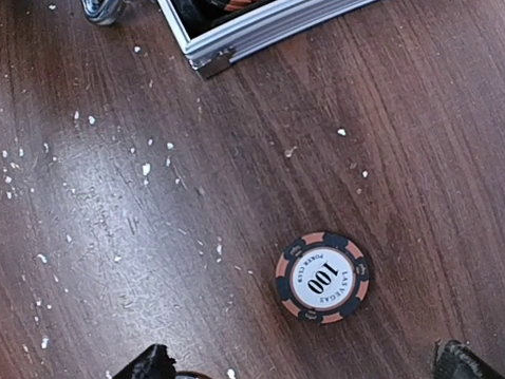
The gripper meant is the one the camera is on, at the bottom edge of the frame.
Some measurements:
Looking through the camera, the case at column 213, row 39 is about 13 cm away.
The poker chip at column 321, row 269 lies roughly 6 cm from the fingertips.
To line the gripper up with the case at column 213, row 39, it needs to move 3 cm left.
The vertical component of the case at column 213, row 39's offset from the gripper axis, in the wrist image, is 8 cm up.
